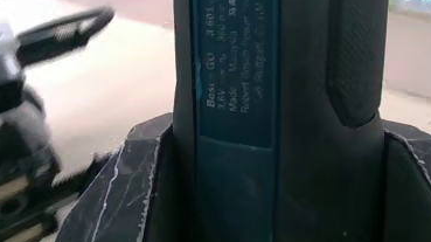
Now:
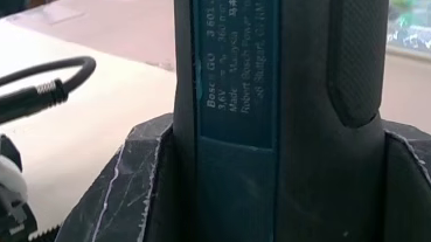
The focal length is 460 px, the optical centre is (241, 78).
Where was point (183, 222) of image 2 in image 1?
on the gripper
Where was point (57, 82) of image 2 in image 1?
moved
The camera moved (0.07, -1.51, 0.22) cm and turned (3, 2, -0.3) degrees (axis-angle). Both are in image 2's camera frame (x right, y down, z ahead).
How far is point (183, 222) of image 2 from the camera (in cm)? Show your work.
Same point in image 1: it moves with the camera, so can't triangulate
Depth ≈ 8.1 cm
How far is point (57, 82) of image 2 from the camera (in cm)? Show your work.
Same point in image 1: it moved, so can't triangulate
Depth ≈ 20.1 cm
